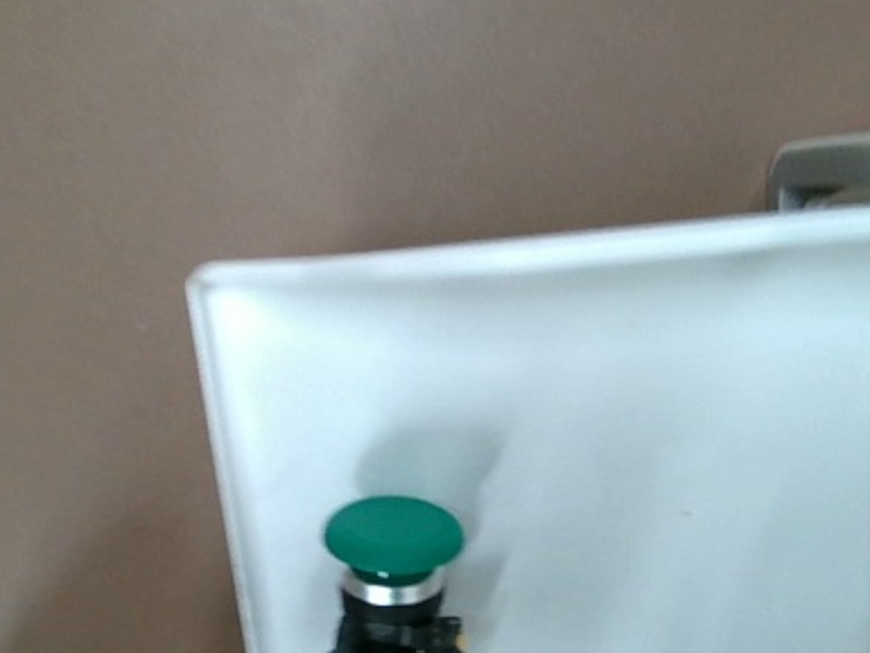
Estimate the green-capped button at (x=394, y=538)'s real width, not how big it looks in the image. 1.4 inches
Give the depth of the green-capped button at (x=394, y=538) relative to the camera. 9.2 inches
